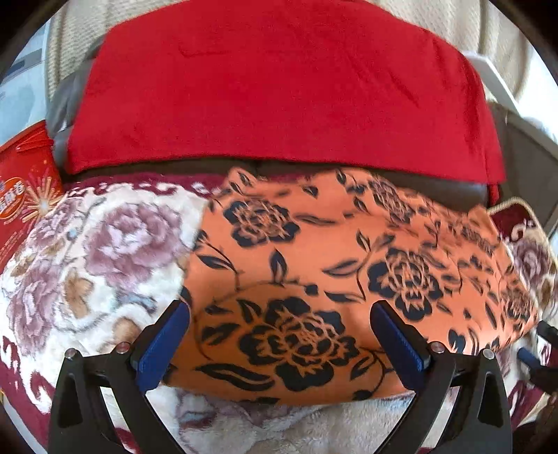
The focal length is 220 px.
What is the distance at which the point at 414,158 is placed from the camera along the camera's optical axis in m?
0.353

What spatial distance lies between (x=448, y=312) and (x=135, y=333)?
0.272 m

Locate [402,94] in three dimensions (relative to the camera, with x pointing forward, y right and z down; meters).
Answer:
(0.329, 0.273, -0.321)

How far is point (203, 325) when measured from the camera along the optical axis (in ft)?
0.461

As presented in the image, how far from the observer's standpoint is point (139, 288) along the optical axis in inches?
6.98

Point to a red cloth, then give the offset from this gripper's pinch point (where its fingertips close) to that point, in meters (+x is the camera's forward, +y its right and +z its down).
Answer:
(279, 87), offset (0.203, 0.003, -0.325)

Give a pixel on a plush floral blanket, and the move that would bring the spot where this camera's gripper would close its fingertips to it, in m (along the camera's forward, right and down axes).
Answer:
(105, 251), offset (0.058, -0.201, -0.021)

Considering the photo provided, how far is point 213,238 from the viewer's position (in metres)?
0.199

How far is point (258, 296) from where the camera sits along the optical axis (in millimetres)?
159

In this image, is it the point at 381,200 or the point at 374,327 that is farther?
the point at 381,200

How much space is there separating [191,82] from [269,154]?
236 mm

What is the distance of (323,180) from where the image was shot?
26.6 centimetres

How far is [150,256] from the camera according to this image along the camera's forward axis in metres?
0.204

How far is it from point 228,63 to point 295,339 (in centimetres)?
48.0

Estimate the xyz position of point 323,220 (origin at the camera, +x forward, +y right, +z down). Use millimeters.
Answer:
(213, 46, -20)

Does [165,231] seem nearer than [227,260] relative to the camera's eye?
No

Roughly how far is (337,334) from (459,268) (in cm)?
16.1

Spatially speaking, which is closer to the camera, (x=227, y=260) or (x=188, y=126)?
(x=227, y=260)

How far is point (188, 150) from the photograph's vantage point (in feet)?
1.149

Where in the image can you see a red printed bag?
(24, 196)
